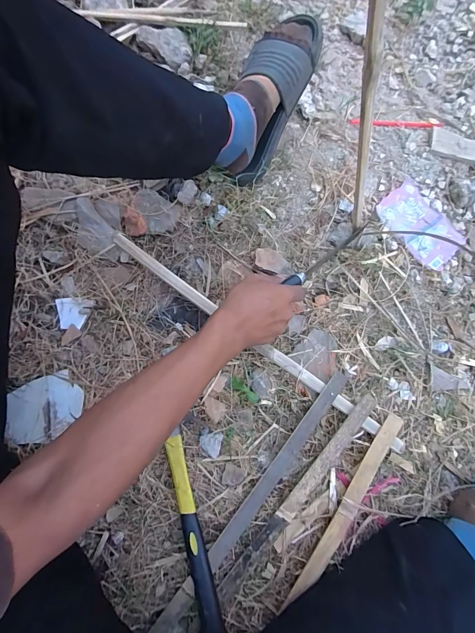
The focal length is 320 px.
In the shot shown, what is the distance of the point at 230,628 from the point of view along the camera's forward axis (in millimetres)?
381

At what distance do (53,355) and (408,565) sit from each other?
1.697 feet

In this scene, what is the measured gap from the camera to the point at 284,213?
1.866 ft

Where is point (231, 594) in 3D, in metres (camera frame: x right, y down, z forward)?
(-0.007, 0.332, 0.385)

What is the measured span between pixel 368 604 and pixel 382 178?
0.64 metres

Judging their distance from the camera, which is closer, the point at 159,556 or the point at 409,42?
the point at 159,556

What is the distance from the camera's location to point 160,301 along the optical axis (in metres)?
0.50

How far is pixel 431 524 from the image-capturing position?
0.39m

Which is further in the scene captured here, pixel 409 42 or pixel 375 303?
pixel 409 42

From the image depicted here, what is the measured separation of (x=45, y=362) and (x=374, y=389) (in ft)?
1.58

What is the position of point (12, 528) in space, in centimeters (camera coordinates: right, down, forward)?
(-14.2, 13.4, 20.4)

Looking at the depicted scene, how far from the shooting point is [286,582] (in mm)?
398

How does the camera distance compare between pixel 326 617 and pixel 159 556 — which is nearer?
pixel 326 617

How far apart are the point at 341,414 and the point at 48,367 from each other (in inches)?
16.68

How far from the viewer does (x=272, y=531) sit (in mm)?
401

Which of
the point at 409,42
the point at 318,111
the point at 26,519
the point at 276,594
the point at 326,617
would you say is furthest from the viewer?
the point at 409,42

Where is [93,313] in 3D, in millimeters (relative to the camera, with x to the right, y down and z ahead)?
(-223, -4, 501)

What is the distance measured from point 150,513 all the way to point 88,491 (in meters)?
0.21

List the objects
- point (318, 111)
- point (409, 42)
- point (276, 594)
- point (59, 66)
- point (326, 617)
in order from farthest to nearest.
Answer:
point (409, 42) → point (318, 111) → point (276, 594) → point (326, 617) → point (59, 66)

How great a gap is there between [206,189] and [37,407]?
423 mm

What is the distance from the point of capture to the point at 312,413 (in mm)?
442

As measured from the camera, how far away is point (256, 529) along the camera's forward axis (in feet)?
1.34

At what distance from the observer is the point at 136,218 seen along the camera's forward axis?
1.696 ft
